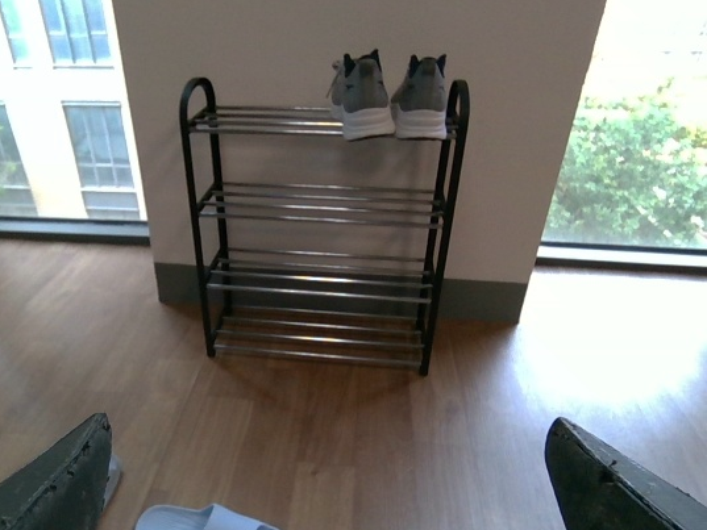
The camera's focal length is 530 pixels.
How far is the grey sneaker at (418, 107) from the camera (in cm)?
79.5
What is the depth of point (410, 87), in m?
0.802
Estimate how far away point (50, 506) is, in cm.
7.6
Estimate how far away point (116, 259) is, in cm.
150.0
